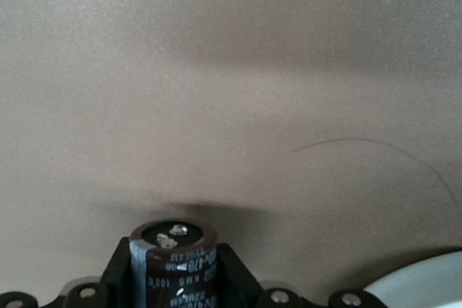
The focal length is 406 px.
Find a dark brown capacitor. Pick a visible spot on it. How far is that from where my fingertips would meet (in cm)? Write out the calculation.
Where the fingertips would meet: pixel (177, 275), depth ~ 16.4 cm
Dark brown capacitor: pixel (175, 285), depth ~ 12.5 cm
Forward = object depth - fingertip depth = 12.5 - 16.4 = -3.9 cm
Right of the fingertips ~ 0.2 cm
Down from the fingertips ~ -1.2 cm
Straight-line distance = sqrt(forward**2 + right**2 + down**2) = sqrt((-3.9)**2 + 0.2**2 + (-1.2)**2) = 4.1 cm
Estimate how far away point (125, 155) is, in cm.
16.2
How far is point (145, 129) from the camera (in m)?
0.157
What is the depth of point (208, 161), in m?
0.157
